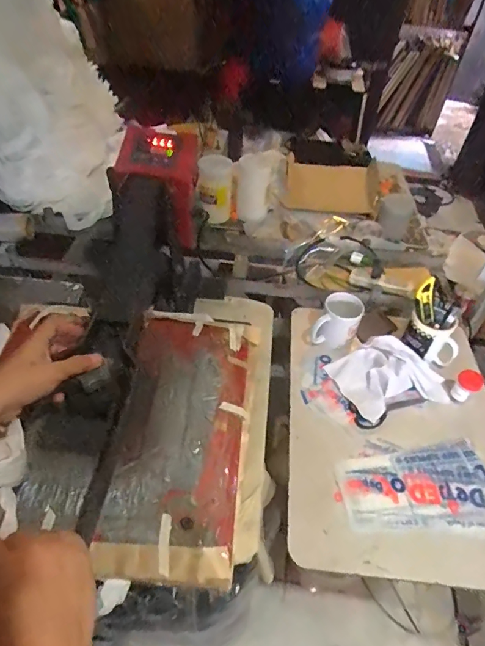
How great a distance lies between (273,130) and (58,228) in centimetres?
140.7

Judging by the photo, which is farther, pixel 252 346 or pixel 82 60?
pixel 82 60

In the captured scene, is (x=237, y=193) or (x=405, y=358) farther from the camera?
(x=237, y=193)

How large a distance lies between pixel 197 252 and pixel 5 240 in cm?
49.8

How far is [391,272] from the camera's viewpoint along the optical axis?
1073 mm

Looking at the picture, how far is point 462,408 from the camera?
0.804 metres

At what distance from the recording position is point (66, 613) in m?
0.315

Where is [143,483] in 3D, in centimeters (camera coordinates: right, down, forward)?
(-12.2, 19.9, 51.0)

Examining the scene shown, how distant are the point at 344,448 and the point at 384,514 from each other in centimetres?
12.1

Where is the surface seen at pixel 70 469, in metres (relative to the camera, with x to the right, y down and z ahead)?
(-0.214, 0.182, 0.512)

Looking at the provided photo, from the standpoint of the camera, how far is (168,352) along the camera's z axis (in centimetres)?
62.9

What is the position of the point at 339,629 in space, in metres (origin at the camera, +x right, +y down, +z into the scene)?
(0.267, 0.839, 1.127)

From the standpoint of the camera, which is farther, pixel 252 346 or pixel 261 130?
pixel 261 130

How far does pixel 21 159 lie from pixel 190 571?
110.5 centimetres

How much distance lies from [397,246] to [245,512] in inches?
32.82

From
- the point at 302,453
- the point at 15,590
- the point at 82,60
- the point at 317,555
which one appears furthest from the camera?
the point at 82,60

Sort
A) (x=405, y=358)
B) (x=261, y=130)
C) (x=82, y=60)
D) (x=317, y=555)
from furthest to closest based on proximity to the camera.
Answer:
1. (x=261, y=130)
2. (x=82, y=60)
3. (x=405, y=358)
4. (x=317, y=555)

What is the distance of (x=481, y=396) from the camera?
821 millimetres

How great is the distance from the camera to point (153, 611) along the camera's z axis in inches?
36.45

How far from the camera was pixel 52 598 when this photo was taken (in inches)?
12.32

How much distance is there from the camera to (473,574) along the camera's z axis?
0.604 meters

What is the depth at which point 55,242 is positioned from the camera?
3.693 ft

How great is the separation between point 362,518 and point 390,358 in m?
0.312
